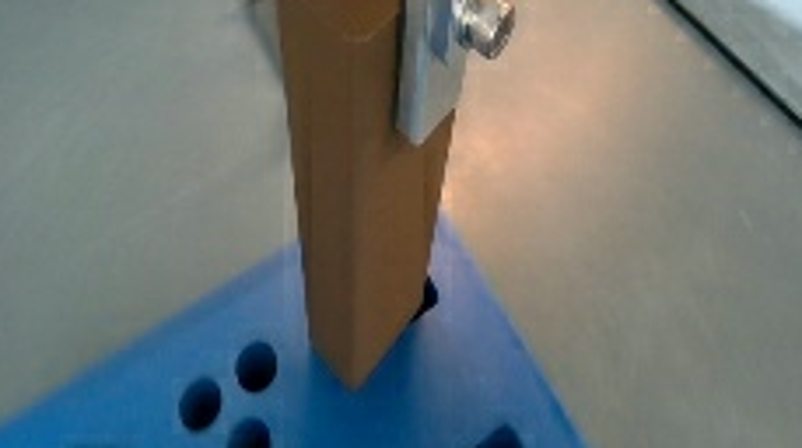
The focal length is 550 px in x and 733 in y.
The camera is 28.0 centimeters above the table.
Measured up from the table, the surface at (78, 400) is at 4.9 centimeters.
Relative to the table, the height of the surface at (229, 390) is 5.0 centimeters.
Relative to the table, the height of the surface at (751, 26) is 1.8 centimeters.
